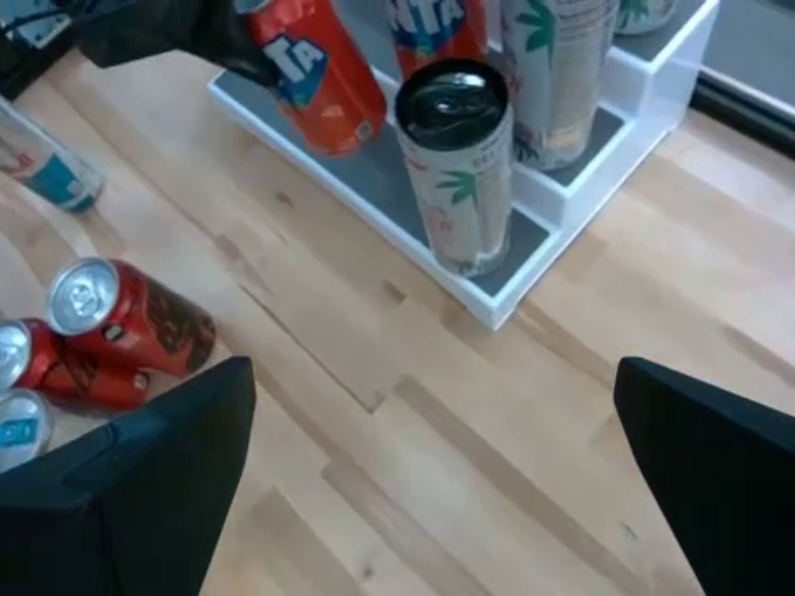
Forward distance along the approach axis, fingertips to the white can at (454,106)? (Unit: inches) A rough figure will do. Estimated 7 inches.
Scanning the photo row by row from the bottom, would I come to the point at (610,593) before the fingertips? Yes.
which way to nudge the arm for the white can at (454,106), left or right Right, no doubt.
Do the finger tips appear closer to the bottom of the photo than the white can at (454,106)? Yes.
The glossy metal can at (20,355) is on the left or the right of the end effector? From what I can see, left.
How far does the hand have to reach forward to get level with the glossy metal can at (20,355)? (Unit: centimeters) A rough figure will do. 21 centimeters along the approach axis.
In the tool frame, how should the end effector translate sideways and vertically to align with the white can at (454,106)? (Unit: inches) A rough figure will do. You'd move 1 inch right and 2 inches up.
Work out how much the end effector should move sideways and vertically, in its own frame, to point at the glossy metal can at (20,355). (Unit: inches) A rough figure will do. It's 10 inches left and 4 inches down.
